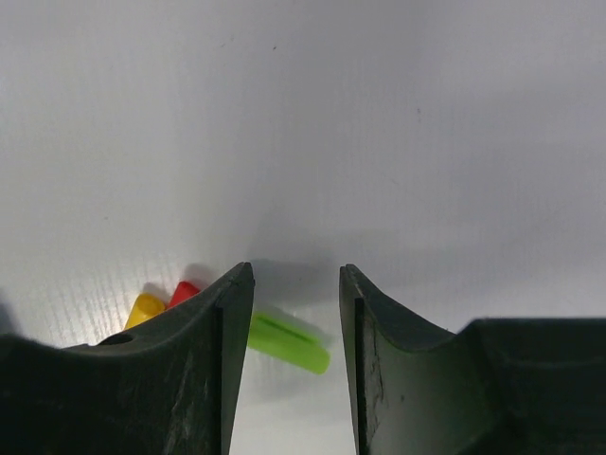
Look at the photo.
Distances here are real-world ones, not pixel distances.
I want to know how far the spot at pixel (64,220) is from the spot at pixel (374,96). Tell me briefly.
The distance is about 125 millimetres.
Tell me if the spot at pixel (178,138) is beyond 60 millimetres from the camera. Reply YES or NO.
YES
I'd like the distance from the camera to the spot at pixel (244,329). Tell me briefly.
The spot at pixel (244,329) sits about 126 millimetres away.
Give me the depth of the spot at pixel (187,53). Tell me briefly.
Looks like 130 millimetres.
